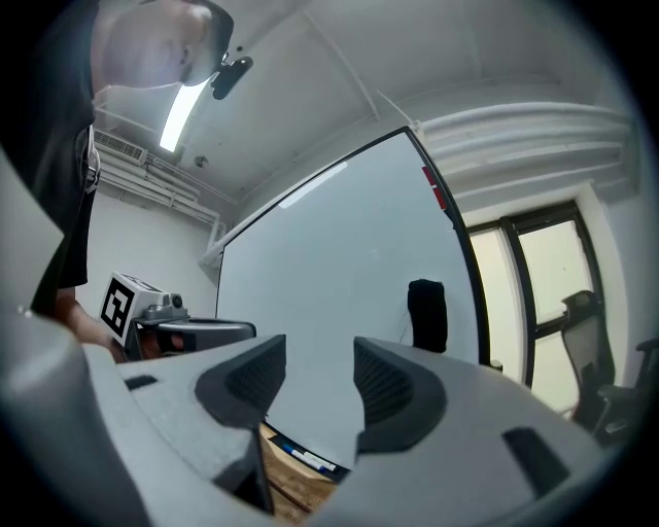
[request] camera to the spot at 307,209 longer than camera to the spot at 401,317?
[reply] Yes.
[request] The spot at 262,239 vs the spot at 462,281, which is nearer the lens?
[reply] Looking at the spot at 262,239 and the spot at 462,281, what sits nearer the lens is the spot at 462,281.
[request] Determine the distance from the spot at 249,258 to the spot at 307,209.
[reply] Measured point to point, the spot at 249,258 and the spot at 307,209 are 39.8 cm apart.
